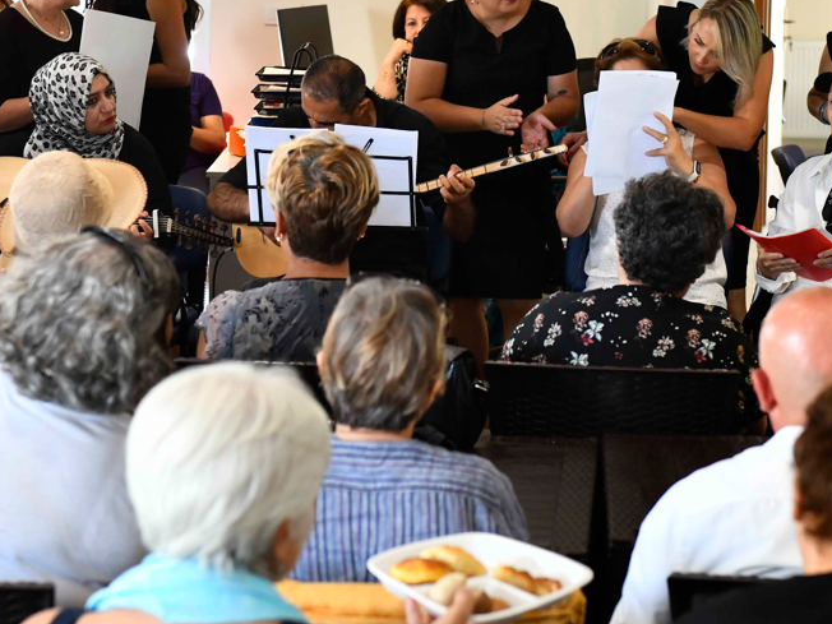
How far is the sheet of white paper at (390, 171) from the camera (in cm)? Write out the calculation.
Edge pixels: (375, 126), (375, 226)
Physical span ~ 26.1 cm
Apparent span = 226 - 126 = 100 px
Focal length ~ 1600 px
Depth = focal length * physical span / apparent span = 1600 * 26.1 / 100 = 417.6 cm
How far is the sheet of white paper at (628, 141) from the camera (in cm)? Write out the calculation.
Edge pixels: (635, 70), (620, 191)
Physical span ~ 32.6 cm
Apparent span = sqrt((635 - 620)**2 + (191 - 70)**2) = 122 px
Depth = focal length * physical span / apparent span = 1600 * 32.6 / 122 = 427.5 cm
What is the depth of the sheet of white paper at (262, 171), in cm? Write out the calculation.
Edge pixels: (270, 127), (270, 223)
Physical span ~ 25.7 cm
Apparent span = 223 - 127 = 96 px
Depth = focal length * physical span / apparent span = 1600 * 25.7 / 96 = 428.3 cm
